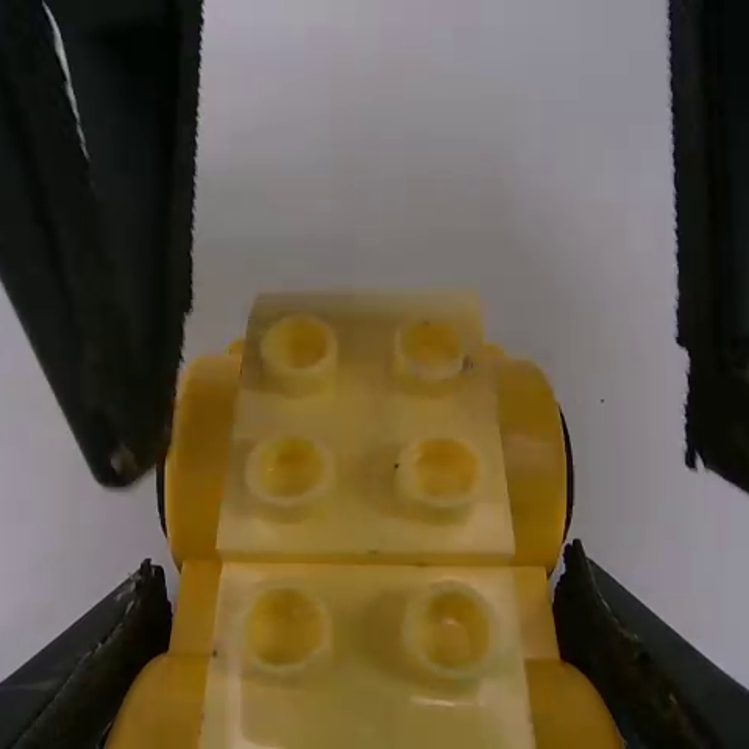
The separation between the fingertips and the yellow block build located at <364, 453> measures three centimetres.
